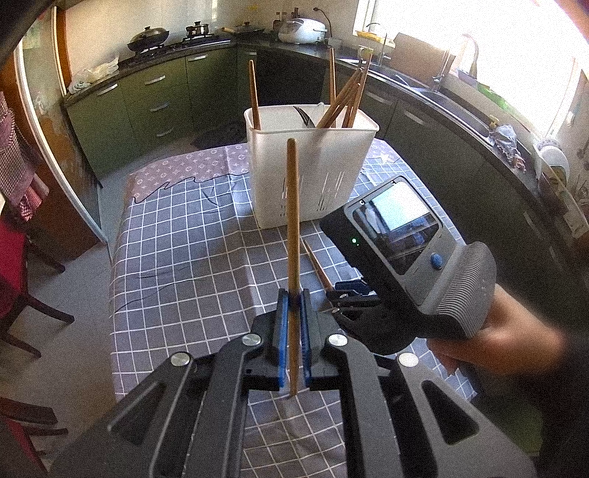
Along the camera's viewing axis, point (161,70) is 970 millimeters out.
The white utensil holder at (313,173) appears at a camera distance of 251 millimeters.
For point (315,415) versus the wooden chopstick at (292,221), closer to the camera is the wooden chopstick at (292,221).
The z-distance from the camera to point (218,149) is 422 millimeters.
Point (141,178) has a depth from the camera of 362 millimeters.
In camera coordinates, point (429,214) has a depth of 153 millimeters.
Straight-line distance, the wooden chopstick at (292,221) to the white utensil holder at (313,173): 155 millimeters.
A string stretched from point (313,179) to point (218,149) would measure 267 millimeters.
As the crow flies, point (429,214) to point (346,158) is 126 millimeters.
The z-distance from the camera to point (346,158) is 245 millimeters.
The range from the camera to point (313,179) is 260 millimeters.
